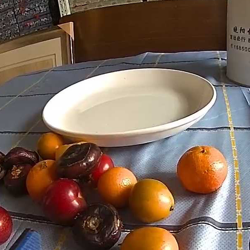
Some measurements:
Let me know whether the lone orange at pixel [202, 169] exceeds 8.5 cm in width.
no
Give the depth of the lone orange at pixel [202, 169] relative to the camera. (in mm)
222 mm
